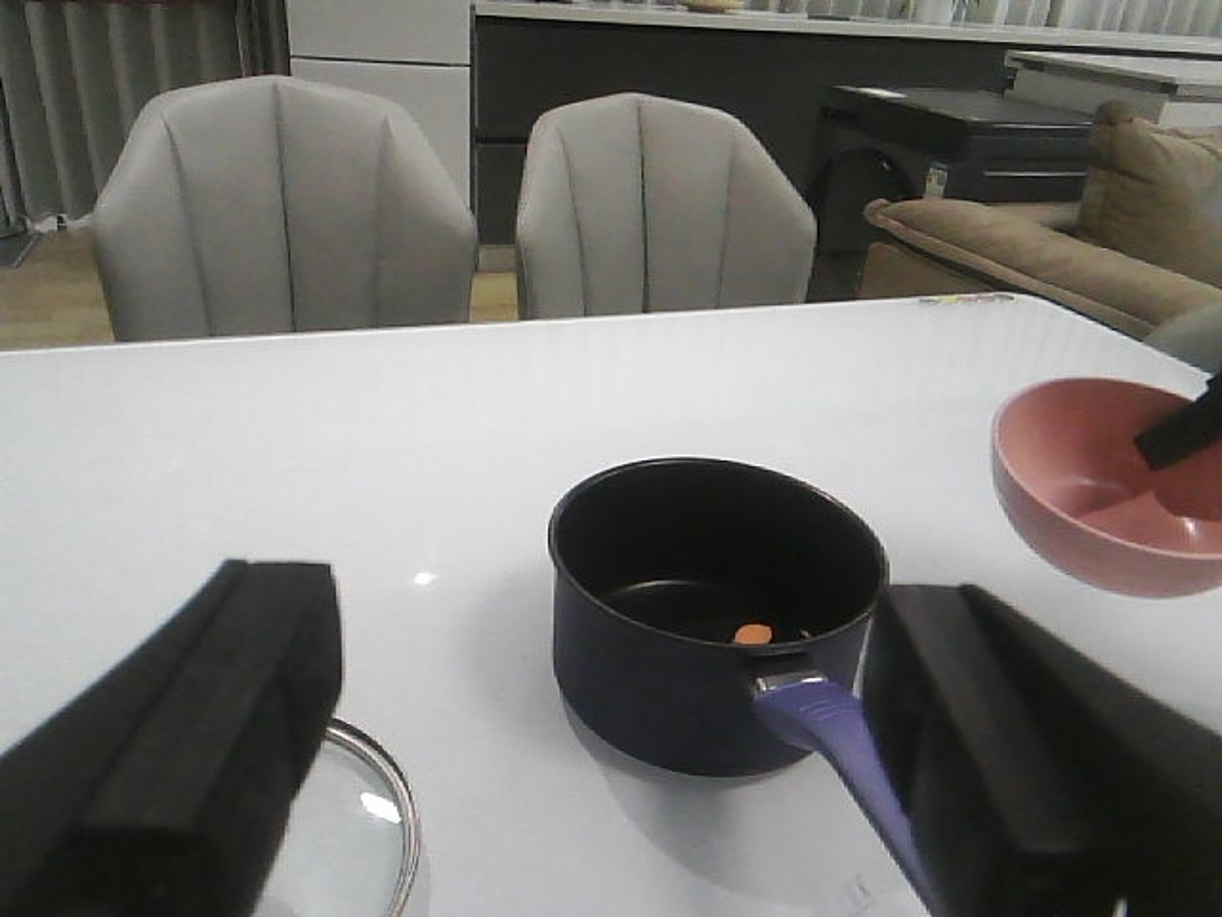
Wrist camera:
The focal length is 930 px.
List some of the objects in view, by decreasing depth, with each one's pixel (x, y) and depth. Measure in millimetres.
brown cushion: [999, 245], 1712 mm
grey upholstered chair: [631, 203], 1451 mm
grey upholstered chair: [270, 203], 1313 mm
black pot with purple handle: [713, 616], 552 mm
small orange object: [749, 633], 532 mm
clear glass lid: [350, 847], 403 mm

